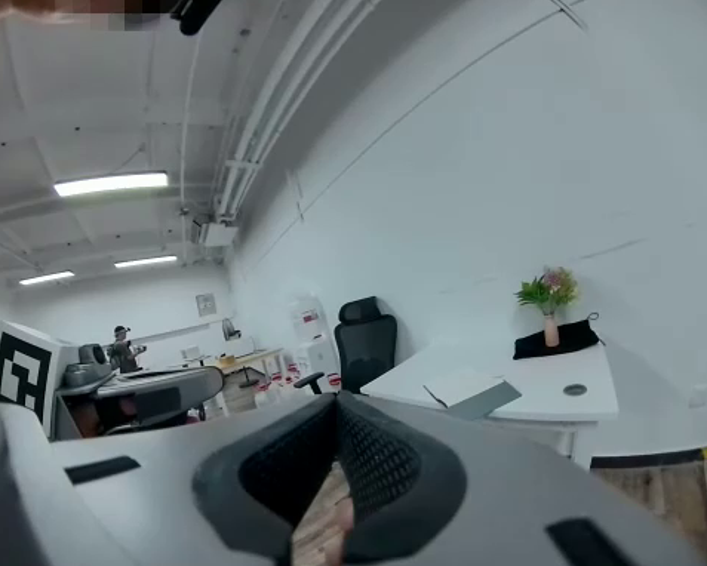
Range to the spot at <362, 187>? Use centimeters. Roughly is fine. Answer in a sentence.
The distance from the camera to the spot at <362, 187> is 149 cm.
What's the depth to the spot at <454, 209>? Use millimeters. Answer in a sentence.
The spot at <454, 209> sits 1064 mm from the camera.
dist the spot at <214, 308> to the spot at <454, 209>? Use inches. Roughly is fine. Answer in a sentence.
Going straight from the spot at <214, 308> to the spot at <454, 209> covers 208 in.
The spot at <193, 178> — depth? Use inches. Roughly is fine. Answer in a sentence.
The spot at <193, 178> appears at a camera distance of 103 in.
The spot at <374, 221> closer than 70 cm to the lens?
no
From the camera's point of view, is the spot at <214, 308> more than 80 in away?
yes
